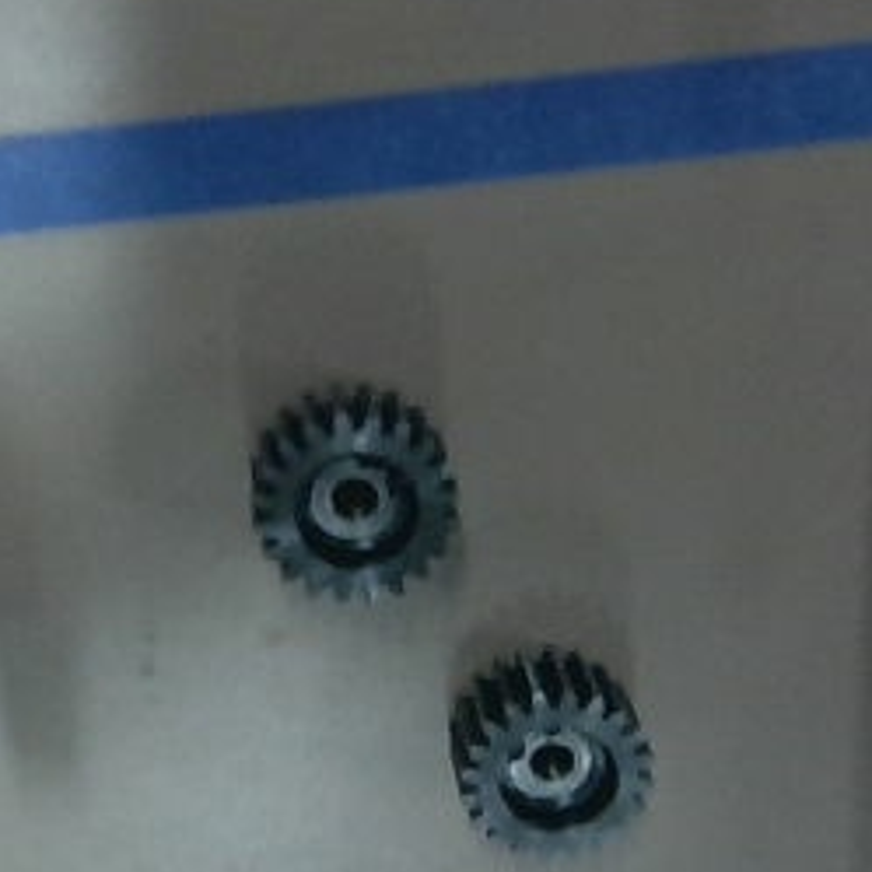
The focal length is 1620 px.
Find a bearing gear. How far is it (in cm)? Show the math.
Position in the image: (355, 509)
Opposite edges: (355, 390), (355, 597)
Apparent span = 597 - 390 = 207 px
Real span ≈ 2.2 cm
Distance from the camera = focal length × real span / apparent span = 1620 × 2.2 / 207 = 17.2 cm
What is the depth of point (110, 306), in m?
0.170
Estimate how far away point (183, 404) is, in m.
0.173
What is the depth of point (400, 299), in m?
0.171
